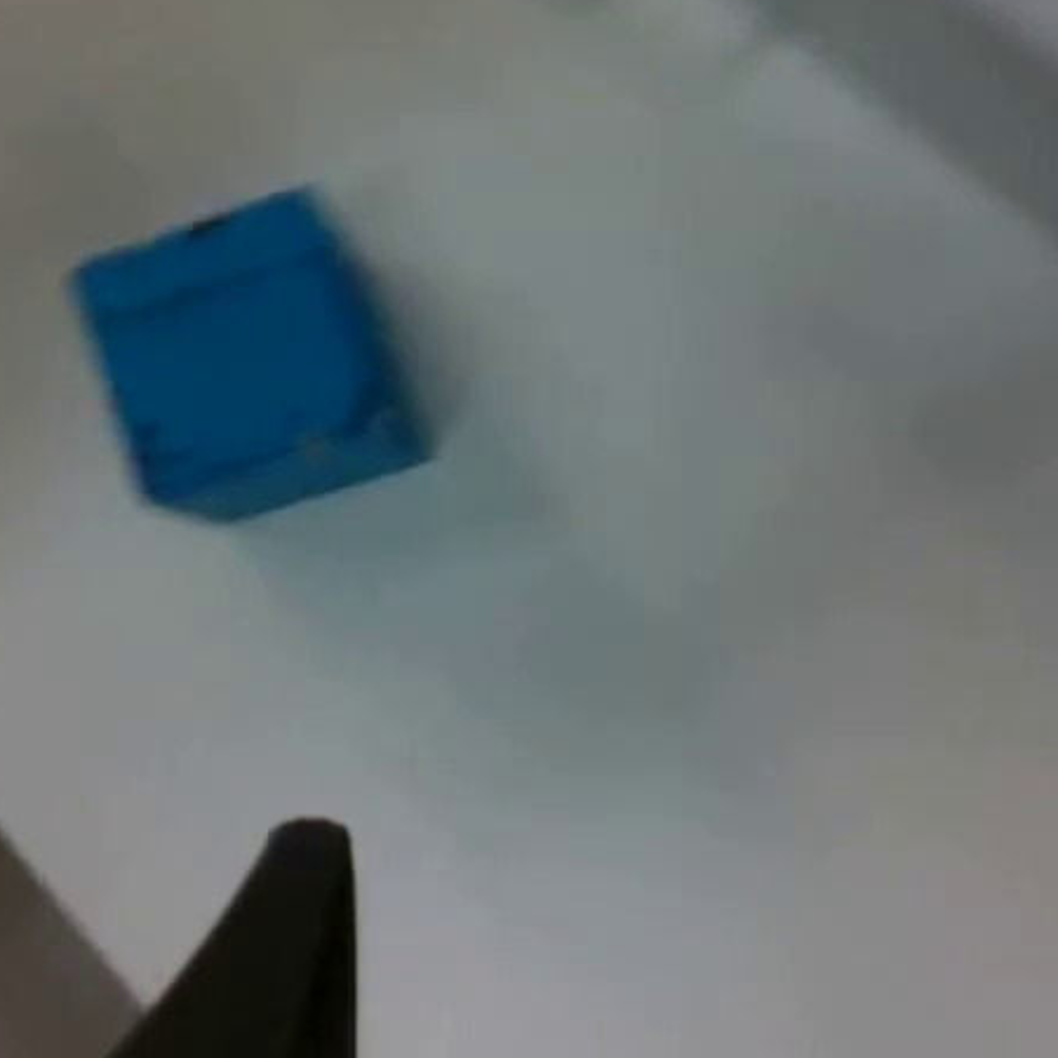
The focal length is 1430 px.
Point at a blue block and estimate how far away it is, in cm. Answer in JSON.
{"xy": [259, 398], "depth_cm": 26.6}
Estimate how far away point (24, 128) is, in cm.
33.5
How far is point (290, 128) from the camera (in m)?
0.325
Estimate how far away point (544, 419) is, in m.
0.306
